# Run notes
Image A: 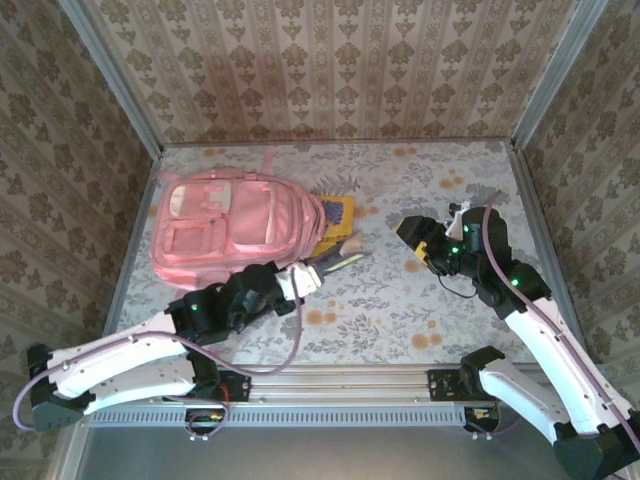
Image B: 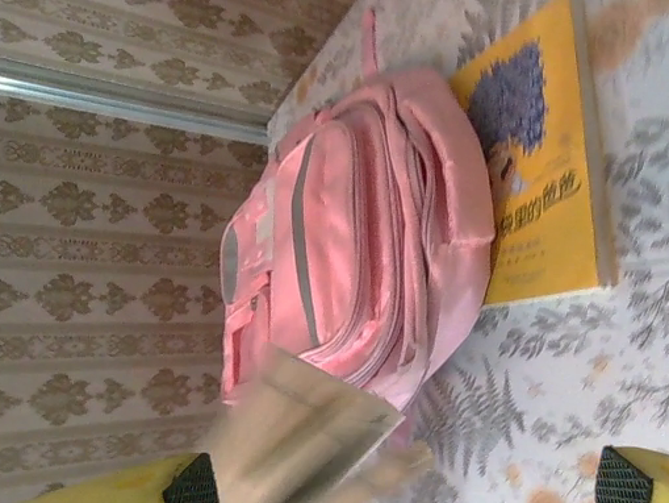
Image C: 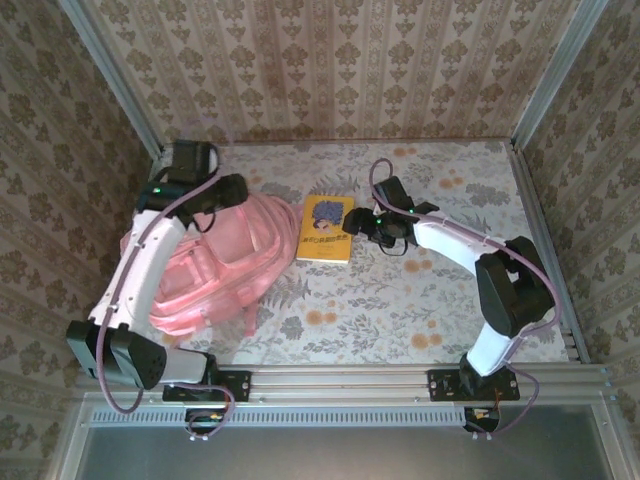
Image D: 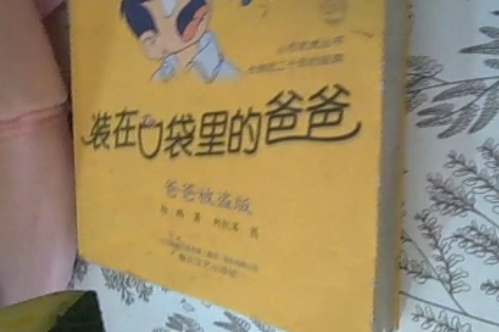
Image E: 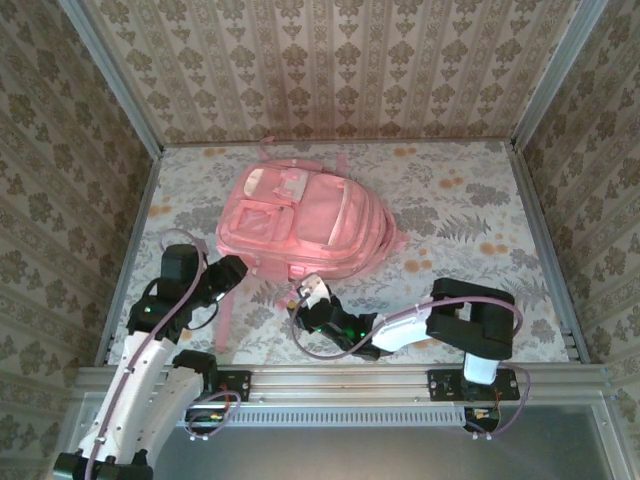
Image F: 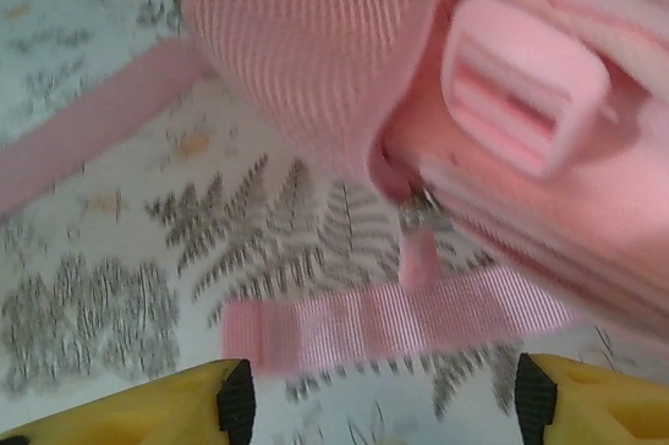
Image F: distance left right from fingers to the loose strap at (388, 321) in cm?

right 0.2

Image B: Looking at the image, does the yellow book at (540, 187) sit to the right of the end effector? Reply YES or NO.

YES

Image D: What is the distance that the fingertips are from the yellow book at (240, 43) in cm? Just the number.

10.6

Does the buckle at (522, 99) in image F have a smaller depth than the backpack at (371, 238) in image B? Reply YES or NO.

YES

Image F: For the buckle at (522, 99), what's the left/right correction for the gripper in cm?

right 2.7

